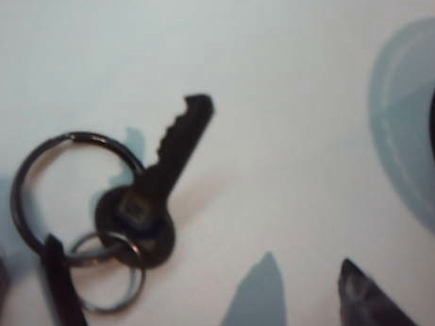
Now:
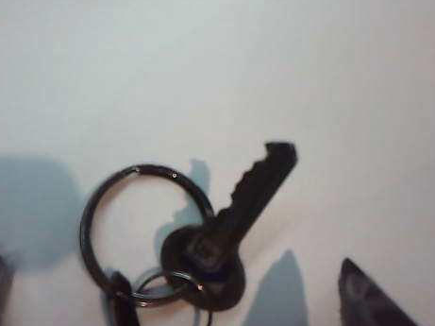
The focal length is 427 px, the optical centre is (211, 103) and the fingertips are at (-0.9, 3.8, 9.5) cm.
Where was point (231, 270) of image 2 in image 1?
[161, 225]
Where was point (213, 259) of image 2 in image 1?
[144, 215]
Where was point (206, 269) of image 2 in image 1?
[138, 227]
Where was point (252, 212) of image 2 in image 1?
[177, 165]
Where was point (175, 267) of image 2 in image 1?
[108, 228]
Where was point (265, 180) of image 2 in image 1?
[187, 135]
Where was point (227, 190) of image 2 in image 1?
[154, 148]
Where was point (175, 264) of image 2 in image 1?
[109, 225]
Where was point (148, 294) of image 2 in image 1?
[81, 253]
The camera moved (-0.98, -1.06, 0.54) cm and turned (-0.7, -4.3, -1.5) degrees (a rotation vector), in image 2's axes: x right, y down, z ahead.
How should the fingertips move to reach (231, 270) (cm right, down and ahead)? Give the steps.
Same point in image 1: (161, 225)
Lens distortion: small
Corrected for the turn = (161, 225) rotated by (0.7, 4.3, 1.5) degrees = (190, 218)
Disparity in y = 218 - 270 = -52 px
Pixels from centre = 218 - 103 = 115 px
Depth = (focal length * move down - pixels from centre * move ahead) / disparity = (427 * (-1.06) - 115 * 0.54) / (-52) = (-452.62 - 62.1) / (-52) = -514.72 / (-52) = 9.9 cm
Right of the camera = (x - centre x) * depth / focal length = (231 - 211) * 9.9 / 427 = 0.5 cm
Down from the camera = (y - centre y) * depth / focal length = (270 - 103) * 9.9 / 427 = 3.9 cm
From the fingertips = (right, down, depth) - fingertips = (0.5, 3.9, 9.9) - (-0.9, 3.8, 9.5) = (1.4, 0.1, 0.4) cm
Between the fingers? yes
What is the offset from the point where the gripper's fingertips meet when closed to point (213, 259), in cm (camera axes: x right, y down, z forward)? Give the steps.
Same point in image 1: (144, 215)
Lens distortion: small
Corrected for the turn = (144, 215) rotated by (0.7, 4.3, 1.5) degrees = (174, 207)
Disparity in y = 207 - 259 = -52 px
Pixels from centre = 207 - 103 = 104 px
Depth = (focal length * move down - pixels from centre * move ahead) / disparity = (427 * (-1.06) - 104 * 0.54) / (-52) = (-452.62 - 56.16) / (-52) = -508.78 / (-52) = 9.8 cm
Right of the camera = (x - centre x) * depth / focal length = (213 - 211) * 9.8 / 427 = 0.0 cm
Down from the camera = (y - centre y) * depth / focal length = (259 - 103) * 9.8 / 427 = 3.6 cm
From the fingertips = (right, down, depth) - fingertips = (0.0, 3.6, 9.8) - (-0.9, 3.8, 9.5) = (0.9, -0.2, 0.3) cm
Between the fingers? yes
